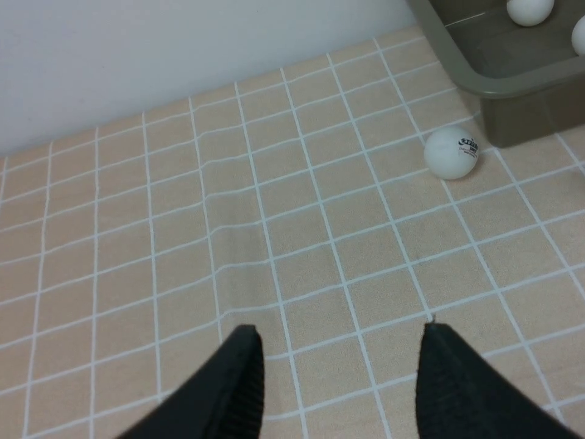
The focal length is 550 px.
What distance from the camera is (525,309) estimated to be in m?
0.34

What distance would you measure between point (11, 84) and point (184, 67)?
15.6cm

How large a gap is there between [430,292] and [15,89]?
0.42m

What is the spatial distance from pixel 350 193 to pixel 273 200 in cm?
6.3

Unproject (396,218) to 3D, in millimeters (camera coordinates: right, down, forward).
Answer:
(78, -1, 406)

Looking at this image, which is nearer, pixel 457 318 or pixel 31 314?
pixel 457 318

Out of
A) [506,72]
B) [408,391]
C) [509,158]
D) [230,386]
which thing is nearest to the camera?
[230,386]

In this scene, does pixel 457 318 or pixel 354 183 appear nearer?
pixel 457 318

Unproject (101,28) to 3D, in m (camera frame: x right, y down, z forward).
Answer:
(-0.167, -0.167, 0.499)

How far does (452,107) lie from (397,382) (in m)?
0.24

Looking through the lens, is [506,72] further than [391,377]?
Yes

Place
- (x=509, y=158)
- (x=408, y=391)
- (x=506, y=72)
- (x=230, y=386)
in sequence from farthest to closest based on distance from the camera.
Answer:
1. (x=506, y=72)
2. (x=509, y=158)
3. (x=408, y=391)
4. (x=230, y=386)

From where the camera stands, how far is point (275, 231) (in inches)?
16.82

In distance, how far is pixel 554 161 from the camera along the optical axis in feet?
1.32

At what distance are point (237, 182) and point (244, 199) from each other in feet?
0.07

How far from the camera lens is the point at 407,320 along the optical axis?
1.169 feet

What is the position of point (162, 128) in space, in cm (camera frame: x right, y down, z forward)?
(-12.3, -8.6, 53.2)

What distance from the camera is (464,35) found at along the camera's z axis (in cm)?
50.7

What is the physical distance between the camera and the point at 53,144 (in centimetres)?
55.7

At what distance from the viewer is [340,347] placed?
35.7 centimetres

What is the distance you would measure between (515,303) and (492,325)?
22 mm

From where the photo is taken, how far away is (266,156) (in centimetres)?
47.8

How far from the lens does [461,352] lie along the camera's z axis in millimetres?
99
